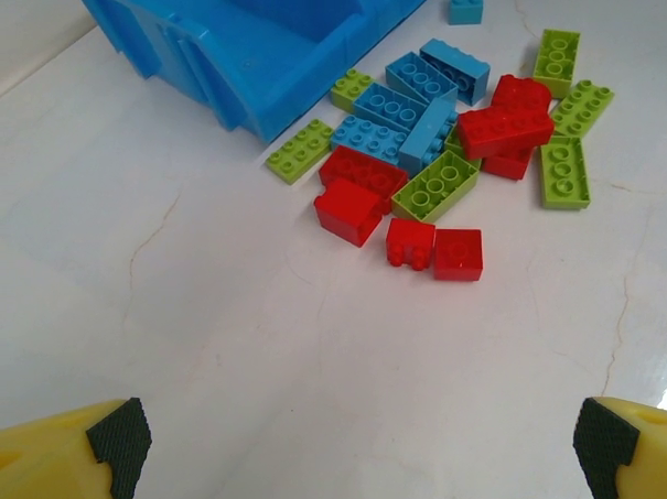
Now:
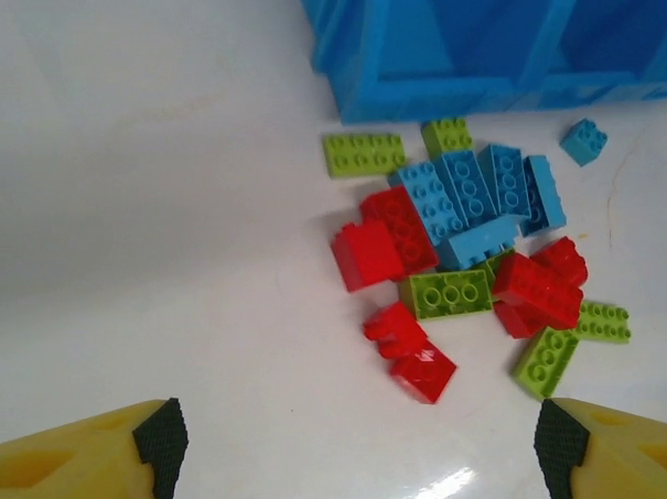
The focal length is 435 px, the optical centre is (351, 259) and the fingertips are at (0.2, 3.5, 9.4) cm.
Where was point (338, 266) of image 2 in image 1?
[337, 235]
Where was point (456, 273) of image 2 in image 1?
[427, 168]
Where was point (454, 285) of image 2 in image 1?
[433, 178]
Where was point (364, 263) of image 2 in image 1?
[348, 215]
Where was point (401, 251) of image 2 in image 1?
[372, 187]
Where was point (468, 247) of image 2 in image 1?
[419, 143]
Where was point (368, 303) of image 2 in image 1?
[380, 242]
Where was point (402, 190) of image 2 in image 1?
[342, 148]
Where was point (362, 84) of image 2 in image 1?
[250, 108]
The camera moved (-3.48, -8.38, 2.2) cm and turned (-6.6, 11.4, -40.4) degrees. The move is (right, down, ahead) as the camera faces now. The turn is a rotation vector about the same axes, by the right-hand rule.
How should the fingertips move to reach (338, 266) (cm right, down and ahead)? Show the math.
In image 1: (337, 235)
Lens distortion: small
Corrected for the turn = (337, 235) rotated by (6.6, -11.4, 40.4) degrees = (292, 154)
Parallax in y = 154 - 266 = -112 px
Pixels from centre = 154 - 259 = -105 px
Depth = (focal length · move down - pixels from centre · move ahead) / parallax = (435 · (-8.38) - (-105) · 2.2) / (-112) = (-3645.3 - (-231)) / (-112) = -3414.3 / (-112) = 30.5 cm
Right of the camera = (x - centre x) · depth / focal length = (338 - 351) · 30.5 / 435 = -0.9 cm
Down from the camera = (y - centre y) · depth / focal length = (266 - 259) · 30.5 / 435 = 0.5 cm
From the fingertips = (right, down, depth) - fingertips = (-0.9, 0.5, 30.5) - (0.2, 3.5, 9.4) = (-1.1, -3.0, 21.1) cm
Between the fingers? no
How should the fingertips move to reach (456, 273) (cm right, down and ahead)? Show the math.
In image 1: (427, 168)
Lens distortion: small
Corrected for the turn = (427, 168) rotated by (6.6, -11.4, 40.4) degrees = (405, 164)
Parallax in y = 164 - 273 = -109 px
Pixels from centre = 164 - 259 = -95 px
Depth = (focal length · move down - pixels from centre · move ahead) / parallax = (435 · (-8.38) - (-95) · 2.2) / (-109) = (-3645.3 - (-209)) / (-109) = -3436.3 / (-109) = 31.5 cm
Right of the camera = (x - centre x) · depth / focal length = (456 - 351) · 31.5 / 435 = 7.6 cm
Down from the camera = (y - centre y) · depth / focal length = (273 - 259) · 31.5 / 435 = 1.0 cm
From the fingertips = (right, down, depth) - fingertips = (7.6, 1.0, 31.5) - (0.2, 3.5, 9.4) = (7.4, -2.5, 22.1) cm
Between the fingers? no
